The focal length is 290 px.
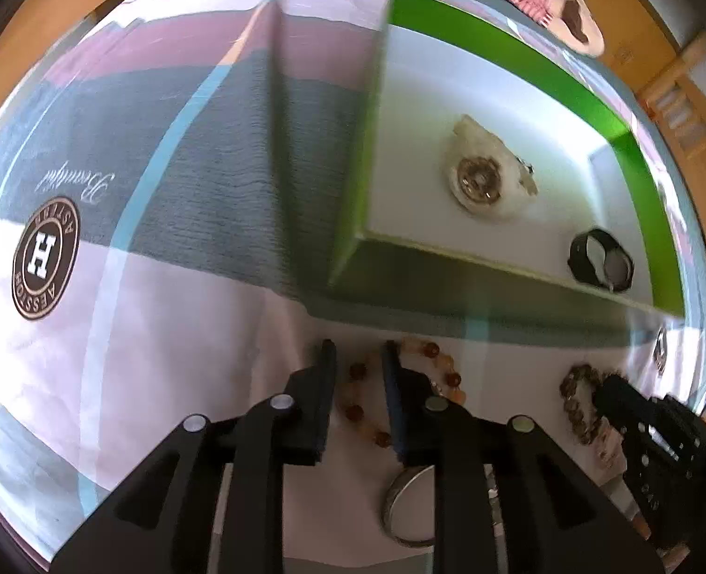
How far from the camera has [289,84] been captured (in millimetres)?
159

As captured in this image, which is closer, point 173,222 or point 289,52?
point 173,222

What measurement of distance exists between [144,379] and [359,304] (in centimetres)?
11.2

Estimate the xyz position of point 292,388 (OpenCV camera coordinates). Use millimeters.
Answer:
(-20, 33, 89)

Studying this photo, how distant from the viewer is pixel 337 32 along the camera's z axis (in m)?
0.19

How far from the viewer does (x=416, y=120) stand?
17.0 centimetres

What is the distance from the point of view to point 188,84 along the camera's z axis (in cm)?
14.4

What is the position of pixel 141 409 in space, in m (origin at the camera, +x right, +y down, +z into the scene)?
(-0.100, 0.059, 0.100)

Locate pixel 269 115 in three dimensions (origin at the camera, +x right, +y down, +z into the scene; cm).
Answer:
(-5.1, -10.2, 14.5)

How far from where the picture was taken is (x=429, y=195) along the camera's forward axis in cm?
15.6

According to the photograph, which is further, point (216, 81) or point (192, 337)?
point (216, 81)

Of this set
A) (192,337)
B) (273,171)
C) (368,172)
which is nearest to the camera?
(368,172)

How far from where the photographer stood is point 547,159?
198mm

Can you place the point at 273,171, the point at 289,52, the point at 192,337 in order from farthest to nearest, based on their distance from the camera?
the point at 289,52 > the point at 273,171 > the point at 192,337

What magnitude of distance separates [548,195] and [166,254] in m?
0.27

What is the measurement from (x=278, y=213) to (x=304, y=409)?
0.09 meters

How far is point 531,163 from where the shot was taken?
18.9cm

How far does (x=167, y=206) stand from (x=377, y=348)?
12.9 centimetres

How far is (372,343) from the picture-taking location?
0.429 ft

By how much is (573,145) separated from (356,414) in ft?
1.07

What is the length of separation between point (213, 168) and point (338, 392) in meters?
0.13

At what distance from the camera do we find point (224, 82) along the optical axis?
0.491ft
